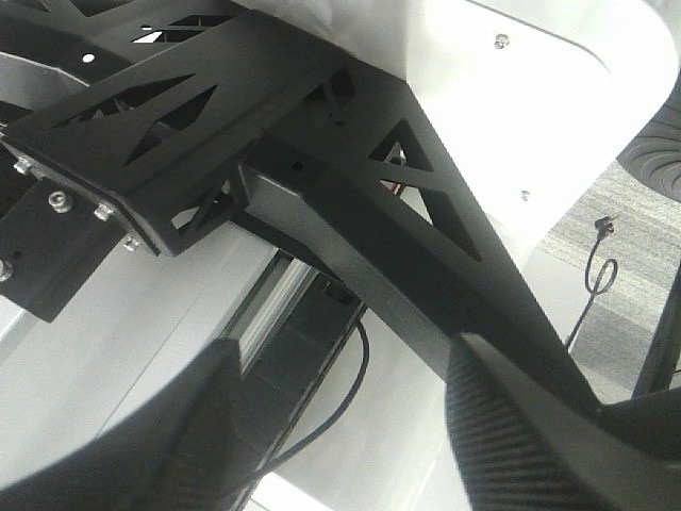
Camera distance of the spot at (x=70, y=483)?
Somewhere near 65 millimetres.
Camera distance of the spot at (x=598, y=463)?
Somewhere near 71 millimetres.
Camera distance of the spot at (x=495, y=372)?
Somewhere near 98 millimetres.
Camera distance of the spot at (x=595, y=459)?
Somewhere near 72 millimetres.
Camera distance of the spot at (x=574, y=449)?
Somewhere near 75 millimetres.
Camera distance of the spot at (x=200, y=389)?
Somewhere near 93 millimetres.
